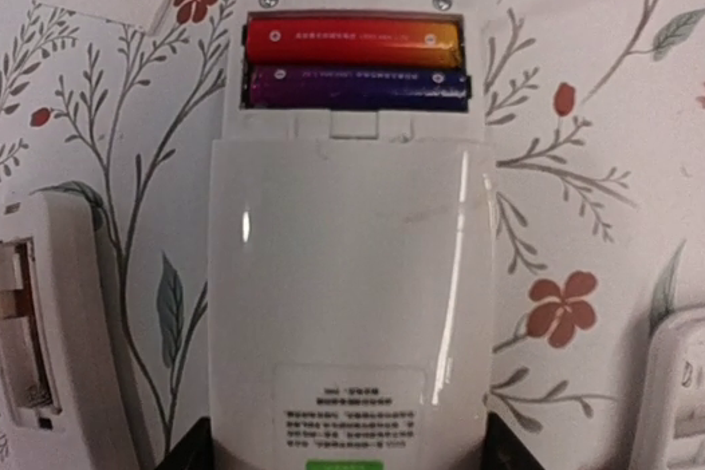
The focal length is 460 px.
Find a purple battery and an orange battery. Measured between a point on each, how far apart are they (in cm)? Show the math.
Purple battery: pixel (276, 86), depth: about 8.6 cm
Orange battery: pixel (318, 39), depth: about 8.7 cm
Gap across the image: about 1.3 cm
Depth gap = 8.7 - 8.6 = 0.1 cm
Straight-line distance = sqrt(gap across the image^2 + depth gap^2) = sqrt(1.3^2 + 0.1^2) = 1.3 cm
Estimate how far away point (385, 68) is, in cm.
8.7
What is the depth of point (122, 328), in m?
0.111
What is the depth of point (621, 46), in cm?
9.5
